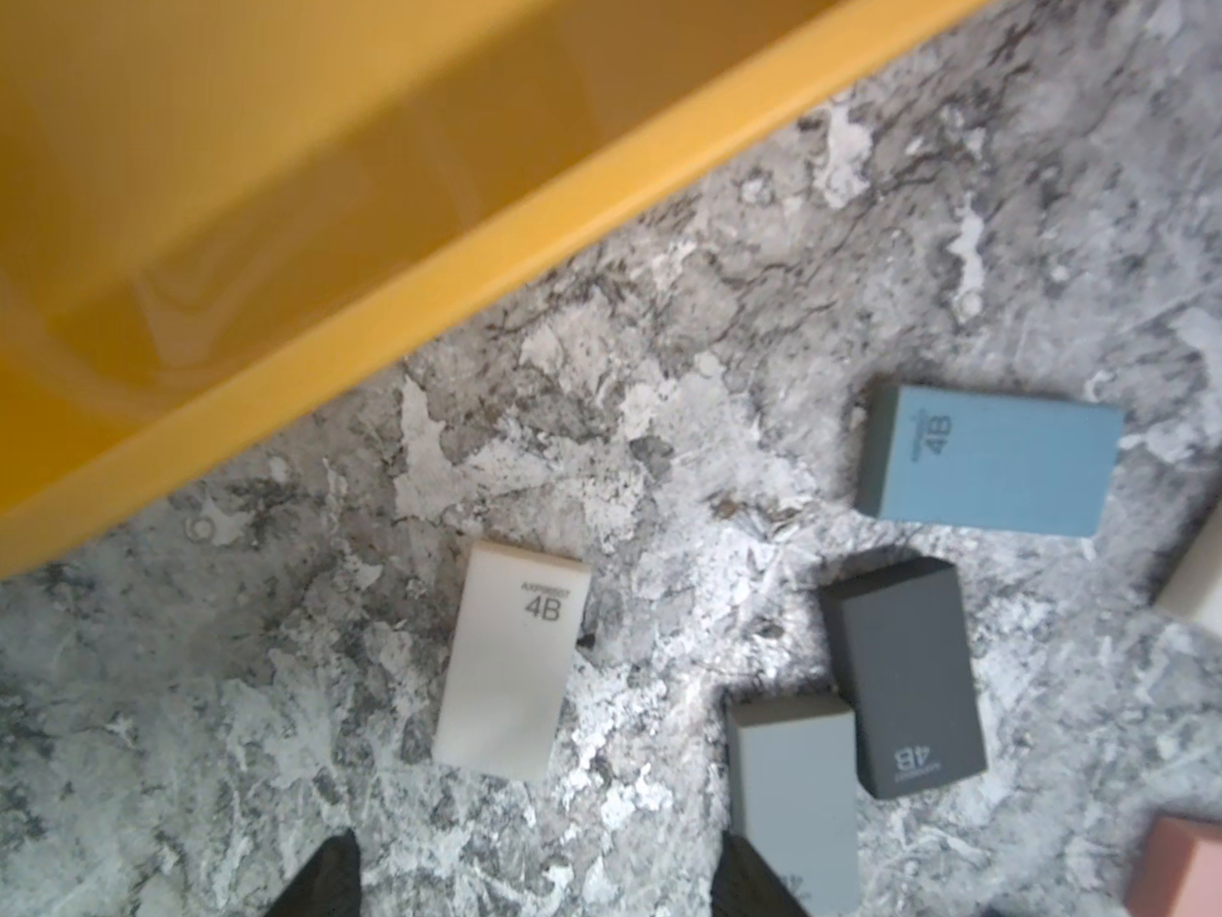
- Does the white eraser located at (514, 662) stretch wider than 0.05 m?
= No.
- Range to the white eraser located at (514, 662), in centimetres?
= 12.3
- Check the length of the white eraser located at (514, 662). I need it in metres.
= 0.045
